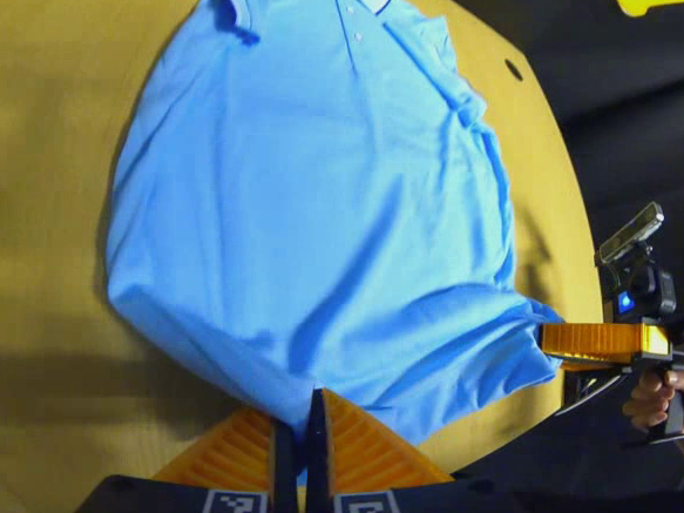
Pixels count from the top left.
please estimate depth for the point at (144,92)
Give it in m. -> 0.170 m.
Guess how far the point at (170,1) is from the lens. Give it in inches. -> 7.7 in.
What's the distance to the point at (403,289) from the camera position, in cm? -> 24.6 cm.
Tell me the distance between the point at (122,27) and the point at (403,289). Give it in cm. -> 27.8 cm.
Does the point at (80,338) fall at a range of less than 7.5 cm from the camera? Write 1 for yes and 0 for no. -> 0
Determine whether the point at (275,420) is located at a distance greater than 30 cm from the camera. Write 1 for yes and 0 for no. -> 0
